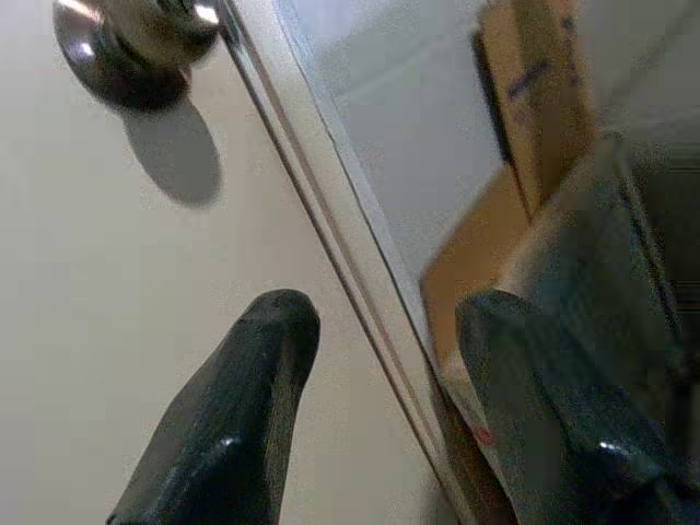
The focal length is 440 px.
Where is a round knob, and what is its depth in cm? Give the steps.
Position in the image: (137, 43)
Edge pixels: (65, 56), (202, 56)
Size in the image = 202 - 65 = 137 px
Actual size ~ 7.2 cm
Depth = focal length * actual size / size in the image = 440 * 7.2 / 137 = 23.1 cm
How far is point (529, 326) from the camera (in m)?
0.077
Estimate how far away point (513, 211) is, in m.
0.611
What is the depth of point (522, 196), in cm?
63.7
